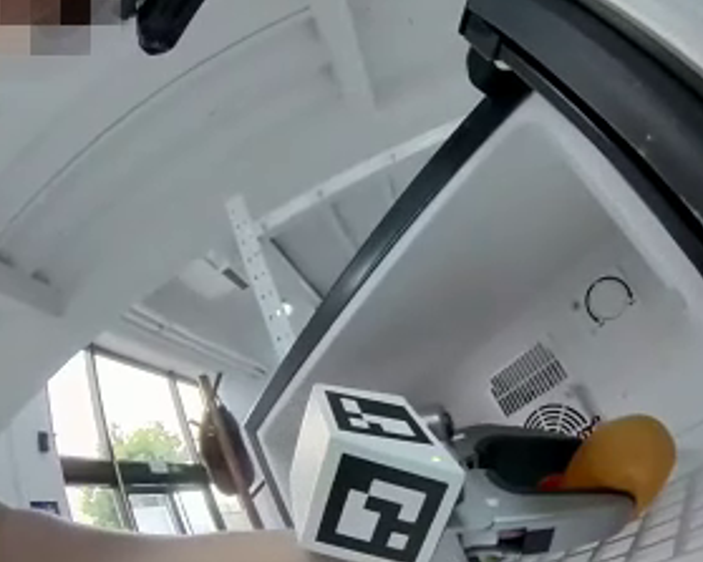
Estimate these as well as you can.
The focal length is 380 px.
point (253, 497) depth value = 96.1 cm
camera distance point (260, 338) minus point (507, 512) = 638.2 cm
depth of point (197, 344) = 584.6 cm
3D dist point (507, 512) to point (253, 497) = 100.0 cm
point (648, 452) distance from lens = 16.5 cm
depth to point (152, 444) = 460.5 cm
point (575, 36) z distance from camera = 9.7 cm
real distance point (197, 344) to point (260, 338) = 107.5 cm
